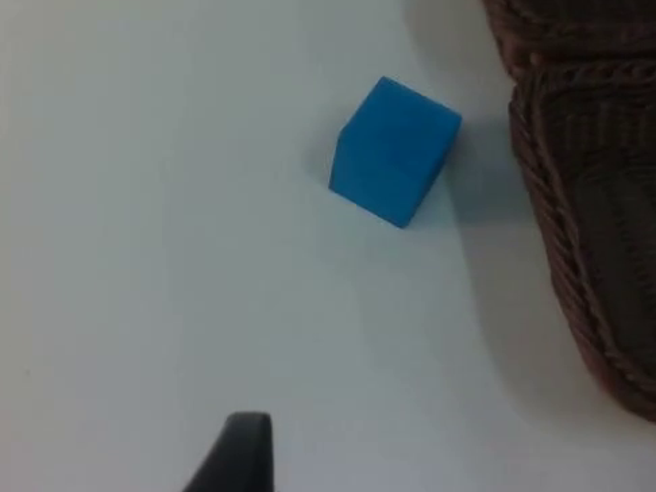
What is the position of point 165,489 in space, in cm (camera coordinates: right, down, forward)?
(-7.3, 10.9, 37.1)

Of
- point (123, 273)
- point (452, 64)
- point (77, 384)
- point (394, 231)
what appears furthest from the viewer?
point (452, 64)

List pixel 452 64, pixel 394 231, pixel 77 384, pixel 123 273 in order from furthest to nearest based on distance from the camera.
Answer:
pixel 452 64 → pixel 394 231 → pixel 123 273 → pixel 77 384

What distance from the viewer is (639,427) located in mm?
410

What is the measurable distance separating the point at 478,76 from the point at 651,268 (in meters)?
0.156

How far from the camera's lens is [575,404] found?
41.2cm

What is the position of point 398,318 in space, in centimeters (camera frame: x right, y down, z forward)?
(3.6, 3.7, 42.6)

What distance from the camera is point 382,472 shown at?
386mm

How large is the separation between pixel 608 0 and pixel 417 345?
269 mm

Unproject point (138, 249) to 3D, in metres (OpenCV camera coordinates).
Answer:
(-0.099, 0.002, 0.429)

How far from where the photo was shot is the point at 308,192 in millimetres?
457

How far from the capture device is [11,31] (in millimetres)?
491

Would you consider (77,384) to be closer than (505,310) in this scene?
Yes

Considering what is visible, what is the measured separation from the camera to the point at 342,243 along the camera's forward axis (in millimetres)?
444

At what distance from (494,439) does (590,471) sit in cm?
4.6

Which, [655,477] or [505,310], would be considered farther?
[505,310]

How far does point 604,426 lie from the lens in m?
0.409

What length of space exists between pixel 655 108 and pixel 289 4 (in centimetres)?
22.6

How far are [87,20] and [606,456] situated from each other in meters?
0.379

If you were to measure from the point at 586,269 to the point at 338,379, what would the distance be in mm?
127

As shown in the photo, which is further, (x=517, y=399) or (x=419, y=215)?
(x=419, y=215)

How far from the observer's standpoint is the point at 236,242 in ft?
1.434

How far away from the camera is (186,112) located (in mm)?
476
